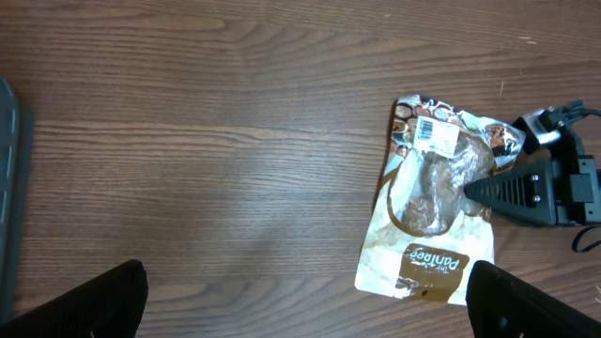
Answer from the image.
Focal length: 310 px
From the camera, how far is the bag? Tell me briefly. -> The camera is 34.6 cm from the bag.
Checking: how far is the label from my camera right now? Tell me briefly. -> It's roughly 35.4 cm from the lens.
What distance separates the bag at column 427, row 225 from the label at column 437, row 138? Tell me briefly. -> 10.1 cm or so.
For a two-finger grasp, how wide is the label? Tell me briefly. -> I'd estimate 5.1 cm.
